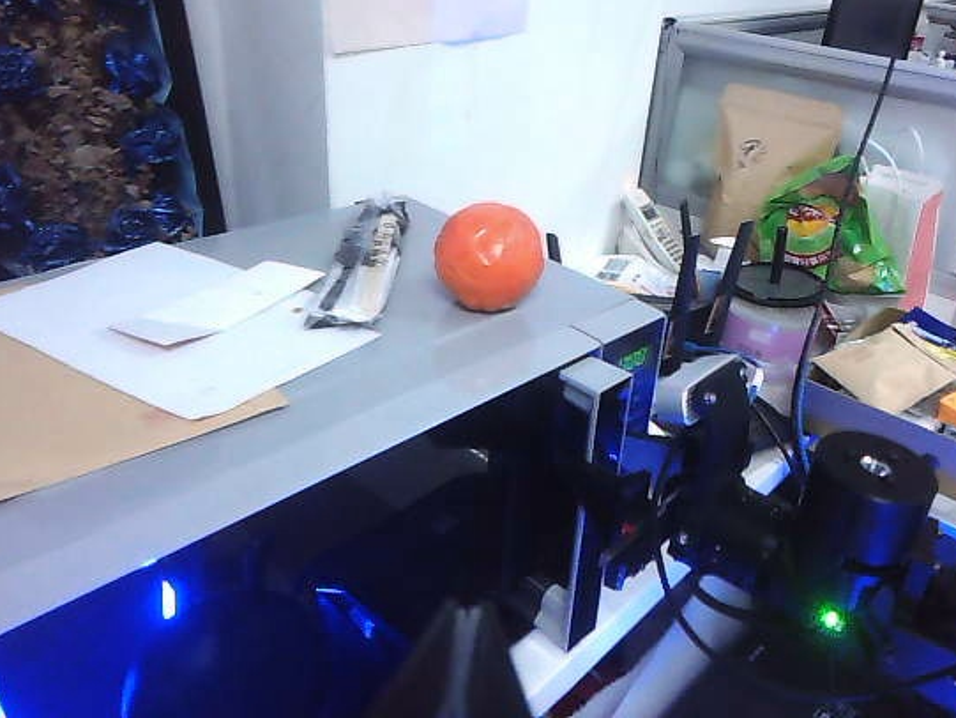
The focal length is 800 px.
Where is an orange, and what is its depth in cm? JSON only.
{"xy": [490, 257], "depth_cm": 52.7}
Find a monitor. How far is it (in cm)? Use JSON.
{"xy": [875, 9], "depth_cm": 162.7}
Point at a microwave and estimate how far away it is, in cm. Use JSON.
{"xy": [232, 455], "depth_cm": 40.0}
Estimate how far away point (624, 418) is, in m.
0.50
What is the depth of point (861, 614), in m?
0.41
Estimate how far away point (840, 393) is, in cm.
89.0
